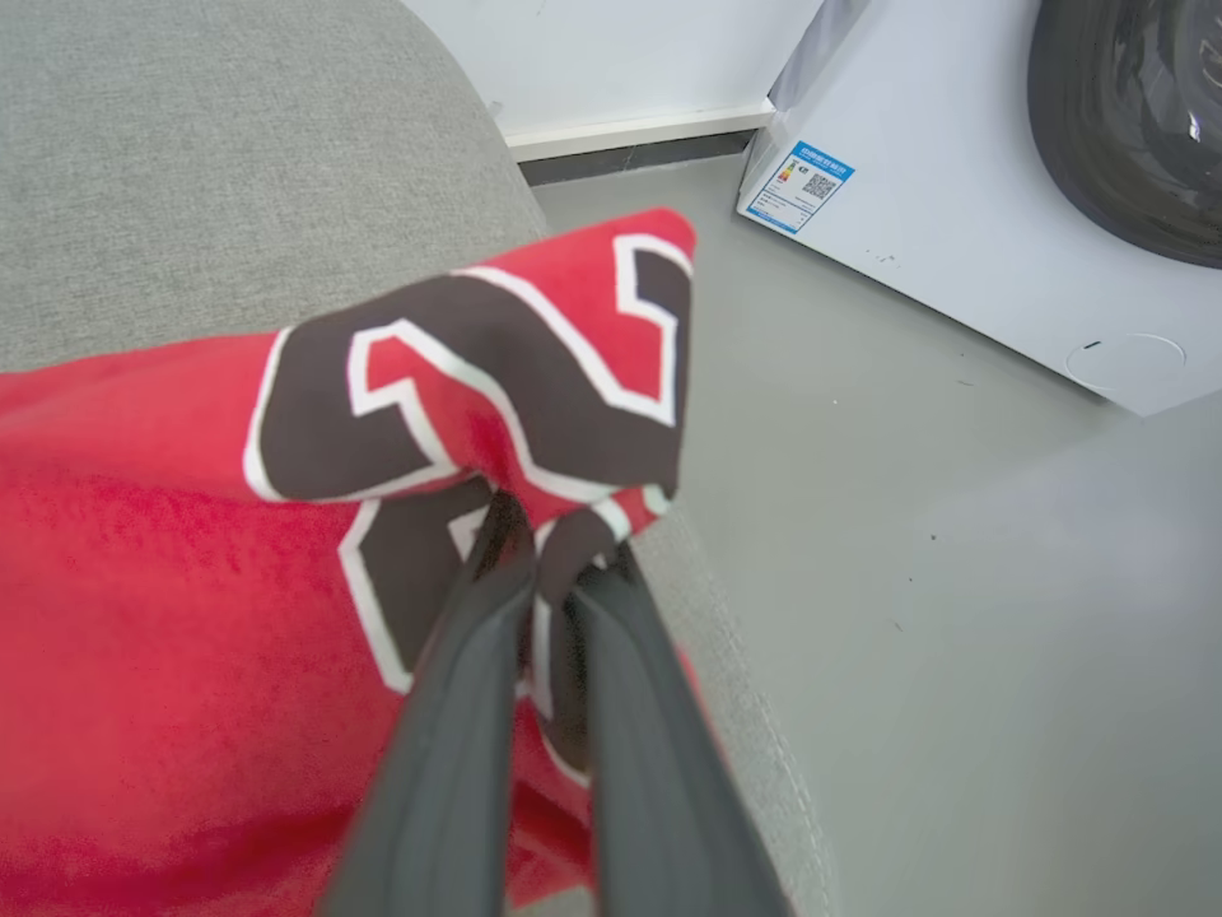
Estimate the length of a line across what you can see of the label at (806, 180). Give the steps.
Physical size ≈ 9.9 cm
Opposite edges: (771, 225), (827, 155)
Size in the image = √((827 - 771)² + (225 - 155)²) = 90 px
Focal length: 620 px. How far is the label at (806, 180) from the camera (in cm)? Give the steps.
Distance = focal length × physical size / size in the image = 620 × 9.9 / 90 = 68.2 cm
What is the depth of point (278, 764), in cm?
14.1
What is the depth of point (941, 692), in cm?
56.8
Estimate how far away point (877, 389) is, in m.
0.709
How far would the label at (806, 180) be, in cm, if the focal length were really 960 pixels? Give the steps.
Distance = focal length × physical size / size in the image = 960 × 9.9 / 90 = 105.6 cm
